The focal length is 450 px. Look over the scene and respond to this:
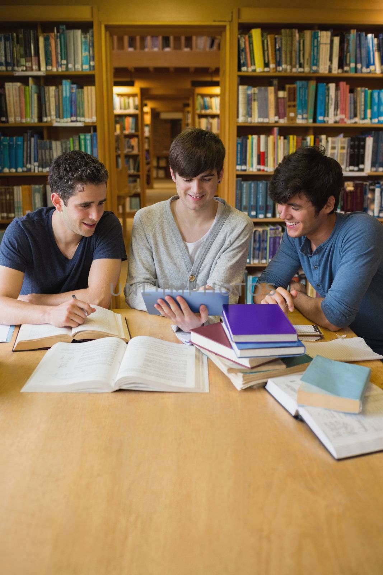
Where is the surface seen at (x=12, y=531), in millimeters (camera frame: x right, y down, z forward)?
(-256, 349, 644)

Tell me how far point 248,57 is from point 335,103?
76cm

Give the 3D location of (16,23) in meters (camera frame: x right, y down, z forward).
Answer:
(-1.36, -2.05, 3.50)

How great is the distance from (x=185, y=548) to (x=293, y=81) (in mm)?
3684

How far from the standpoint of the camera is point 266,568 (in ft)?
1.94

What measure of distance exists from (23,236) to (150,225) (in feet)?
1.54

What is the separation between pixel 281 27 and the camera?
3.51 meters

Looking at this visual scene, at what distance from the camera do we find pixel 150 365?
3.52ft

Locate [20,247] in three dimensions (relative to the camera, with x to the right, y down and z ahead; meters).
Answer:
(-0.62, -0.14, 1.63)

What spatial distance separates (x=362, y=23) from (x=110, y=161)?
2.21m

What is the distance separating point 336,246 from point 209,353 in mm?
735

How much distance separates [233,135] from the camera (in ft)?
11.5

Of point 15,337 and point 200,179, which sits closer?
point 15,337

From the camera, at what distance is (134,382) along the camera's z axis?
39.9 inches

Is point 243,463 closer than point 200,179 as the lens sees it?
Yes

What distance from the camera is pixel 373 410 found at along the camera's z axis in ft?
2.91

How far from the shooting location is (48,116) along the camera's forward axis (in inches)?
140

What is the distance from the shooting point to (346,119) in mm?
3531

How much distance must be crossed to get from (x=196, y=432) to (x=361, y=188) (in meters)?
3.30

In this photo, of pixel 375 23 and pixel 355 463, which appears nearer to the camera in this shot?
pixel 355 463

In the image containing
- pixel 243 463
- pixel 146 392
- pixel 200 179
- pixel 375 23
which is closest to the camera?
pixel 243 463

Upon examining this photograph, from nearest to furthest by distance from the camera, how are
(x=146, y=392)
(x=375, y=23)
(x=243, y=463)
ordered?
1. (x=243, y=463)
2. (x=146, y=392)
3. (x=375, y=23)

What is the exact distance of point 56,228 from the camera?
5.61 feet
